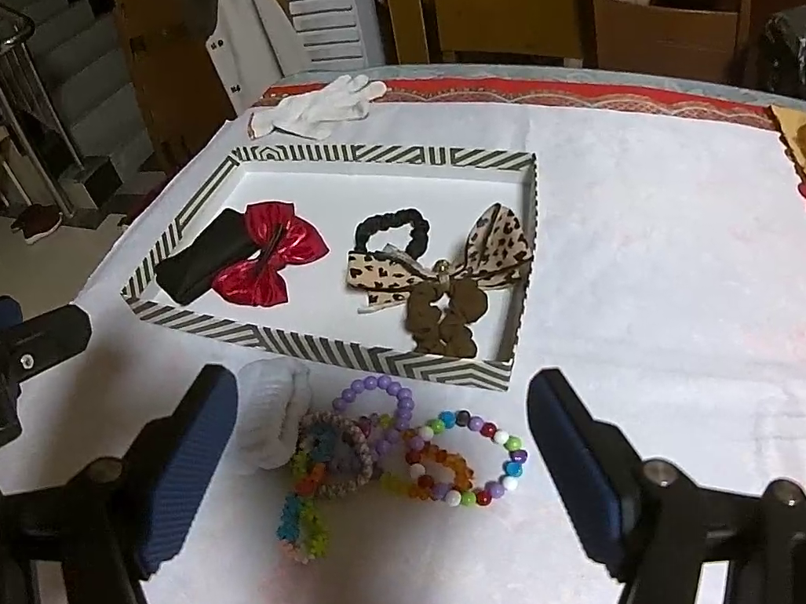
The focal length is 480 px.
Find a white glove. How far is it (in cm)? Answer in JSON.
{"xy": [322, 103], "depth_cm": 63.2}
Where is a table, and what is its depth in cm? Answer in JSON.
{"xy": [675, 276], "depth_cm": 33.9}
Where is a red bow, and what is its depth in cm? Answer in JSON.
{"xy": [271, 264], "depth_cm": 40.6}
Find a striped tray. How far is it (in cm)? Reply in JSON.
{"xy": [322, 351], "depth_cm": 32.4}
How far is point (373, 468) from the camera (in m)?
0.274
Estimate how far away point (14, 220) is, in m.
2.211
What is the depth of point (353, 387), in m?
0.320
